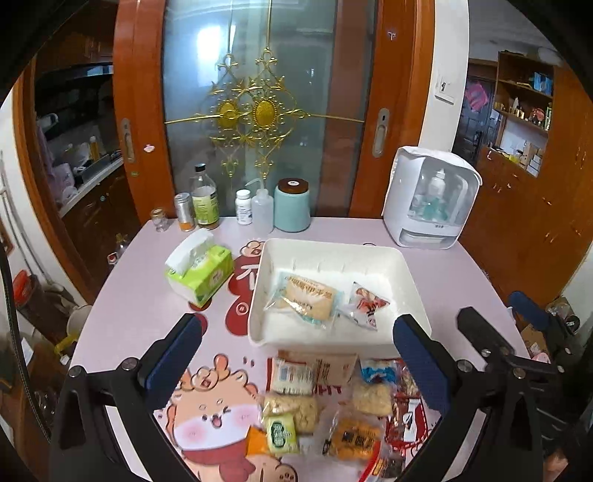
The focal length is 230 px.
**Report the depth value at the spot at pixel (466, 349). Give it in meters.**
Close to 0.381 meters.

**How far off is the spot at pixel (262, 253) from whoever took this picture (meters)?**
Close to 0.463 meters.

**How far is the spot at pixel (208, 134) from the spot at pixel (250, 63) (meters)?**
Roughly 0.249 meters.

**Estimate the distance from the camera to the spot at pixel (250, 63). Give it in meters.**
That's 0.452 meters.

**Depth of the spot at pixel (205, 314) from the viewer (meters)?**
The depth is 0.439 meters.

**Does the spot at pixel (208, 134) fall at a range of less than 1 meter from the camera? True or false?**
true

**Looking at this photo, what's the depth of the spot at pixel (240, 406) (meters)?**
0.304 meters from the camera.

